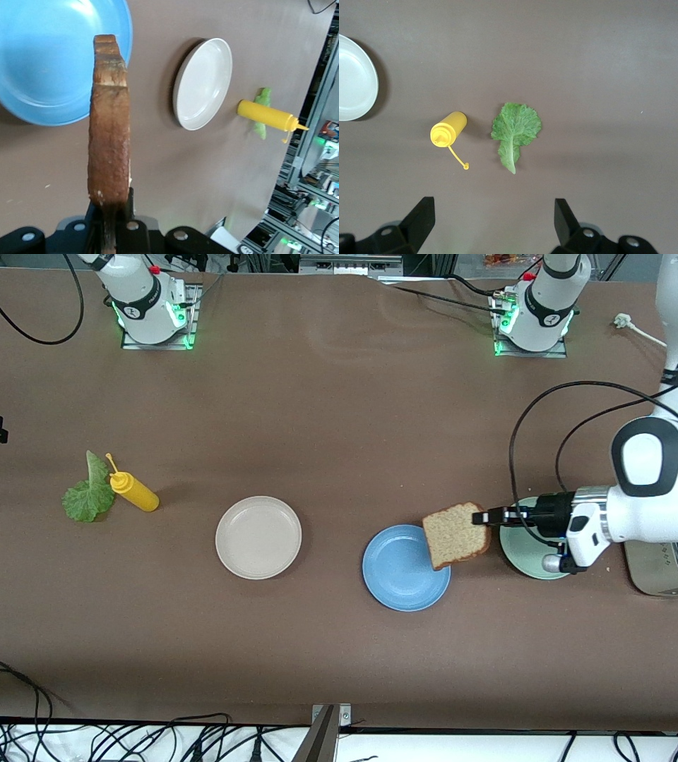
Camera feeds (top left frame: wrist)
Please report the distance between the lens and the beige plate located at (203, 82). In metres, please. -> 0.638 m
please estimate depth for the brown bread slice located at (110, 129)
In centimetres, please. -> 11.8 cm
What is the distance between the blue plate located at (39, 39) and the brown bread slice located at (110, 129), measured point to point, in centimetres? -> 24.8 cm
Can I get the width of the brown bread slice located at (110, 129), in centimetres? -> 1.7 cm
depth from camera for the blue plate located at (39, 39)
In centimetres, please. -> 33.4 cm
